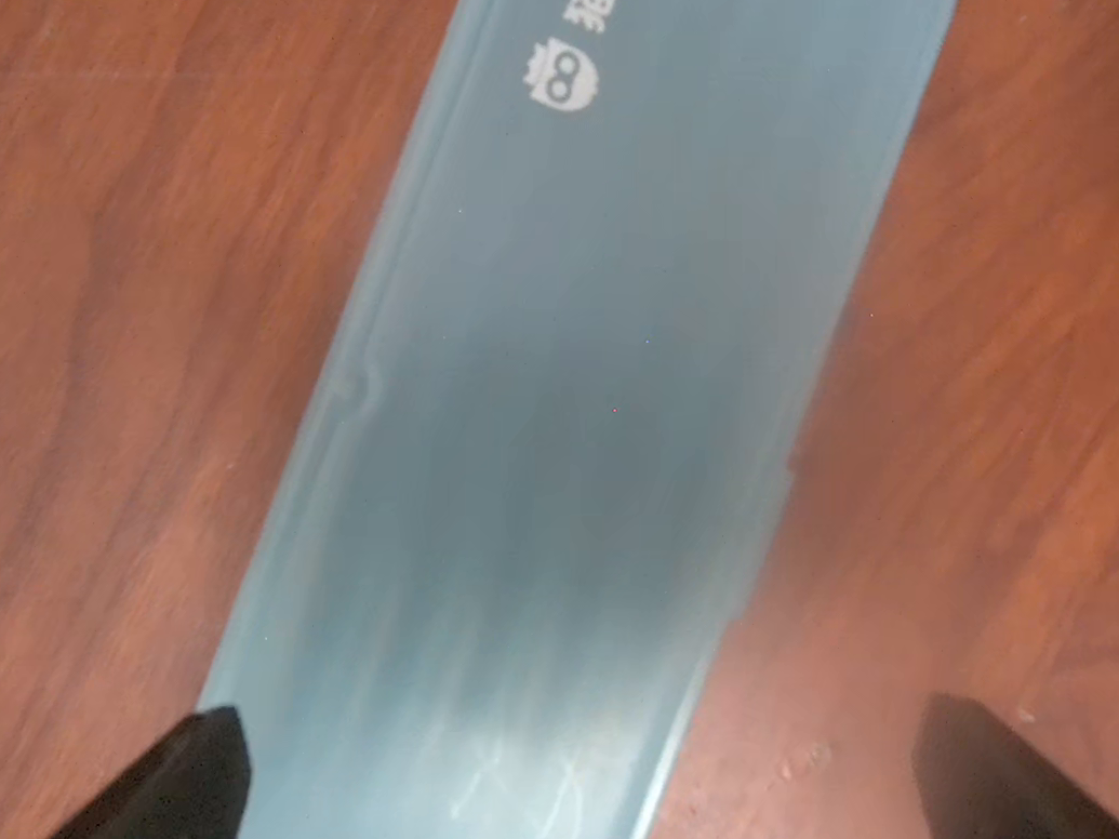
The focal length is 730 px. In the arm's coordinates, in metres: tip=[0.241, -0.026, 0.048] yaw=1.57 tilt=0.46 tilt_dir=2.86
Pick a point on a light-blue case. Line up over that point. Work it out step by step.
Light-blue case: pixel (529, 504)
Going straight down, the gripper lands at: (566, 627)
Error right in the picture ≈ -0.006 m
Error up in the picture ≈ 0.020 m
Picture right, in the arm's axes = (cos(yaw), sin(yaw)) = (cos(1.57), sin(1.57)) = (0.001, 1.000)
Picture up, in the arm's axes = (-sin(yaw), cos(yaw)) = (-1.000, 0.001)
Move = error right × picture right + error up × picture up = -0.006 × (0.001, 1.000) + 0.020 × (-1.000, 0.001) = (-0.020, -0.006) m
New position = tip + move = (0.241, -0.026) + (-0.020, -0.006) = (0.221, -0.032) m
Distance to move = √((-0.020)² + (-0.006)²) = 0.021 m
Lined up to begin with (within 0.02 m)? 0.021 ≥ 0.02, so no
